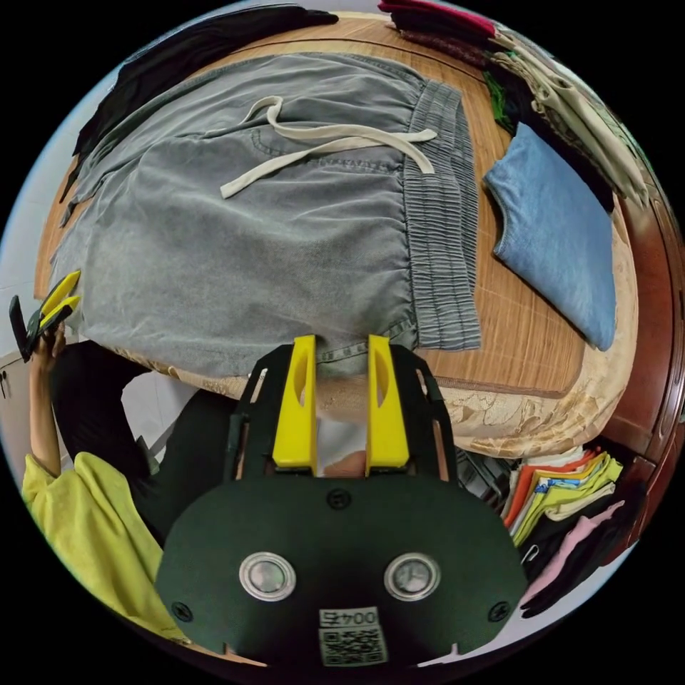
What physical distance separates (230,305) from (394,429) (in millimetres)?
147

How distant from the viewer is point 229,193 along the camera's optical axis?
134 millimetres

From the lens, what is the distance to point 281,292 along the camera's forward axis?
13.9cm

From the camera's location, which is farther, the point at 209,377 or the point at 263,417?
the point at 209,377

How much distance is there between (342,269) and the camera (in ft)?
0.452

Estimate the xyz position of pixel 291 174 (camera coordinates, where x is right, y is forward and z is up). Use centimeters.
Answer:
(-4.4, 13.4, 15.4)

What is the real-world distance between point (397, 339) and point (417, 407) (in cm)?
7.2

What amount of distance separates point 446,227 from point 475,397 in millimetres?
169

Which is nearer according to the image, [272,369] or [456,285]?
[272,369]

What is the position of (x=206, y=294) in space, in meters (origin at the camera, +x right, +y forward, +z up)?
(-0.115, 0.143, 0.045)

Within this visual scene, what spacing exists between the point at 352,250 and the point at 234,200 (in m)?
0.123

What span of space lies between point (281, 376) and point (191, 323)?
4.85 inches

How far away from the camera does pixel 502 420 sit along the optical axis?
7.39 inches

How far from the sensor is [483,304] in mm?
163

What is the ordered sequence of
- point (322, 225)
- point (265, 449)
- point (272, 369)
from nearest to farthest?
point (265, 449) → point (272, 369) → point (322, 225)

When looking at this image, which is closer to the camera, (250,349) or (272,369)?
(272,369)

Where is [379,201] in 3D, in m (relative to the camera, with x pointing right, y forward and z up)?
(0.032, 0.134, 0.118)

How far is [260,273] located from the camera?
13.8cm

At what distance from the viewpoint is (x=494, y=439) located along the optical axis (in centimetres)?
25.1

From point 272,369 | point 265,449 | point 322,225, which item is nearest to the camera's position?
point 265,449

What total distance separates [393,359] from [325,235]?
0.333ft

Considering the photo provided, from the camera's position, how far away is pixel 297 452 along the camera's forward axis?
62mm

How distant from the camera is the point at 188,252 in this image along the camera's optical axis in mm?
136
